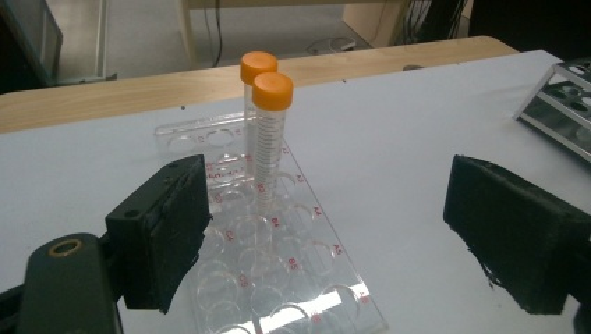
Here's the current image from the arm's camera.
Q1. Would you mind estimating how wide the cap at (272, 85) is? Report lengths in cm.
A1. 2.0 cm

